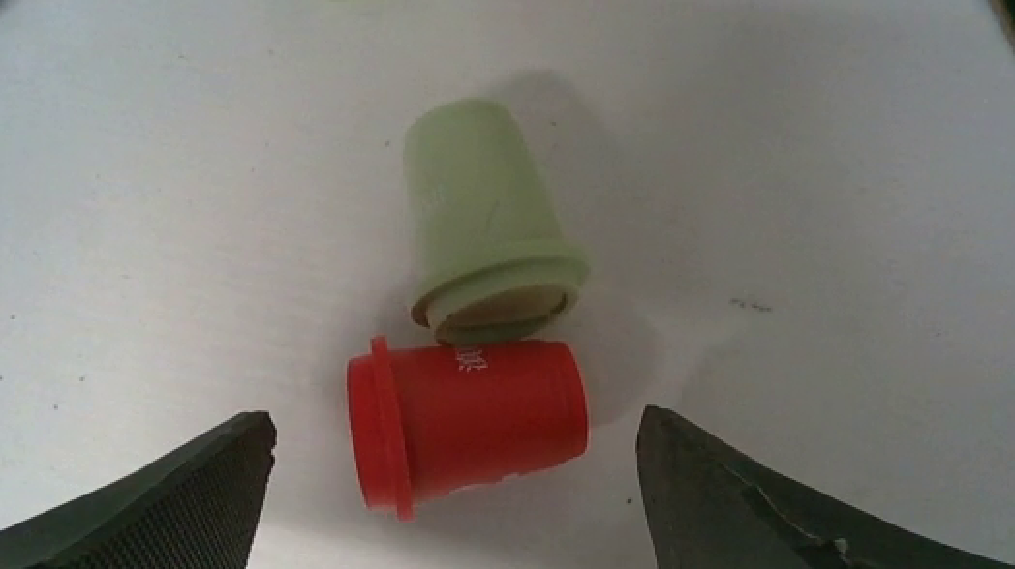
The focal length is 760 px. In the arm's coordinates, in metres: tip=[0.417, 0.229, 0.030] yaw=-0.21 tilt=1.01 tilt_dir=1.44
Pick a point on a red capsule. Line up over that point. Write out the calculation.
Red capsule: pixel (469, 424)
Spot straight below the gripper: (426, 433)
Offset right in the image ≈ 0.010 m
Offset up in the image ≈ 0.002 m
Image right, in the arm's axes = (cos(yaw), sin(yaw)) = (cos(-0.21), sin(-0.21)) = (0.978, -0.208)
Image up, in the arm's axes = (-sin(yaw), cos(yaw)) = (0.208, 0.978)
Move = offset right × image right + offset up × image up = 0.010 × (0.978, -0.208) + 0.002 × (0.208, 0.978) = (0.010, 0.000) m
New position = tip + move = (0.417, 0.229) + (0.010, 0.000) = (0.427, 0.229) m
Distance to move = √(0.010² + 0.000²) = 0.010 m
Lined up before the move (within 0.02 m)? 0.010 < 0.02, so yes
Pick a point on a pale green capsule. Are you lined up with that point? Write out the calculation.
Pale green capsule: pixel (489, 231)
Spot straight below the gripper: (426, 433)
Offset right in the image ≈ 0.014 m
Offset up in the image ≈ 0.037 m
Image right, in the arm's axes = (cos(yaw), sin(yaw)) = (cos(-0.21), sin(-0.21)) = (0.978, -0.208)
Image up, in the arm's axes = (-sin(yaw), cos(yaw)) = (0.208, 0.978)
Move = offset right × image right + offset up × image up = 0.014 × (0.978, -0.208) + 0.037 × (0.208, 0.978) = (0.021, 0.033) m
New position = tip + move = (0.417, 0.229) + (0.021, 0.033) = (0.438, 0.262) m
Distance to move = √(0.021² + 0.033²) = 0.039 m
Lined up (within 0.02 m)? 0.039 ≥ 0.02, so no
